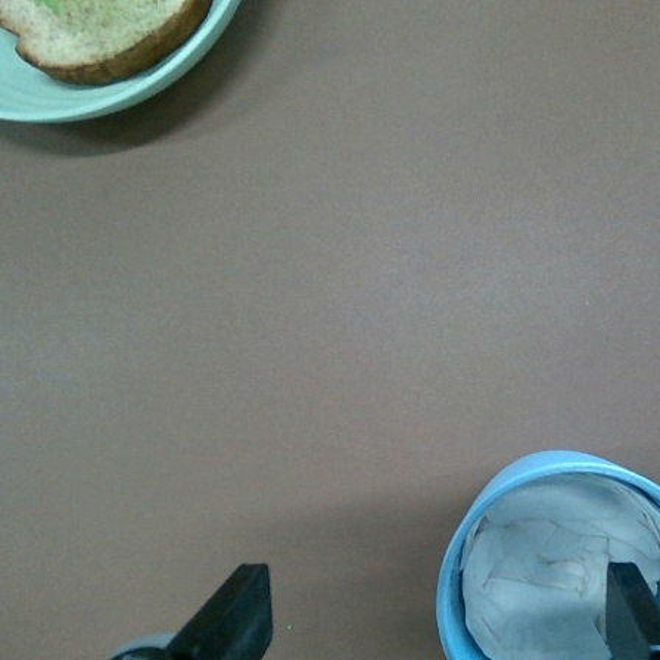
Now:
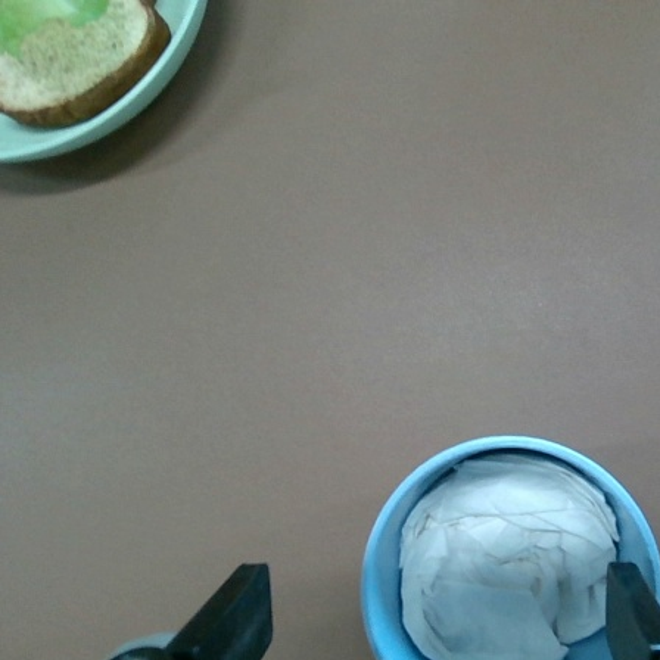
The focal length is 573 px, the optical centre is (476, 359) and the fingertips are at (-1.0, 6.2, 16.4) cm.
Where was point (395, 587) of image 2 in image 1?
[457, 587]
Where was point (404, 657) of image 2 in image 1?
[469, 657]
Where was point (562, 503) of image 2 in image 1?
[612, 512]
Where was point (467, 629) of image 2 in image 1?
[520, 628]
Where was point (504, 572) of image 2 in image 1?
[552, 572]
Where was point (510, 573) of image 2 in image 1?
[557, 573]
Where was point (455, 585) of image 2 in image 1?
[506, 584]
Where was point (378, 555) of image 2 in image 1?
[448, 557]
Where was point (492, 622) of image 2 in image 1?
[543, 621]
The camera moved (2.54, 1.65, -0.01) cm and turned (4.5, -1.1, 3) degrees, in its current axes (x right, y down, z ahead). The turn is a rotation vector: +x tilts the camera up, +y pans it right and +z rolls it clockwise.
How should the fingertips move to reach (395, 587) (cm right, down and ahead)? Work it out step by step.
In image 1: (457, 587)
Lens distortion: small
With the camera's turn undone = (457, 587) rotated by (-4.5, 1.1, -3) degrees = (481, 641)
Parallax in x = 481 - 395 = 86 px
Pixels from centre = 481 - 476 = 5 px
Depth = (focal length × move right - pixels from centre × move ahead) / parallax = (573 × 2.54 - 5 × (-0.01)) / 86 = (1455.42 - (-0.05)) / 86 = 1455.47 / 86 = 16.9 cm
Right of the camera = (x - centre x) × depth / focal length = (395 - 476) × 16.9 / 573 = -2.4 cm
Down from the camera = (y - centre y) × depth / focal length = (587 - 359) × 16.9 / 573 = 6.7 cm
From the fingertips = (right, down, depth) - fingertips = (-2.4, 6.7, 16.9) - (-1.0, 6.2, 16.4) = (-1.4, 0.5, 0.5) cm
Would the fingertips close on that exact spot? maybe
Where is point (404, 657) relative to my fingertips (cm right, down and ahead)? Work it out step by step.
In image 1: (469, 657)
Lens distortion: small
With the camera's turn undone = (469, 657) rotated by (-4.5, 1.1, -3) degrees = (497, 716)
Parallax in x = 497 - 404 = 93 px
Pixels from centre = 497 - 476 = 21 px
Depth = (focal length × move right - pixels from centre × move ahead) / parallax = (573 × 2.54 - 21 × (-0.01)) / 93 = (1455.42 - (-0.21)) / 93 = 1455.63 / 93 = 15.7 cm
Right of the camera = (x - centre x) × depth / focal length = (404 - 476) × 15.7 / 573 = -2.0 cm
Down from the camera = (y - centre y) × depth / focal length = (657 - 359) × 15.7 / 573 = 8.2 cm
From the fingertips = (right, down, depth) - fingertips = (-2.0, 8.2, 15.7) - (-1.0, 6.2, 16.4) = (-1.0, 2.0, -0.7) cm
Would the fingertips close on that exact spot? no
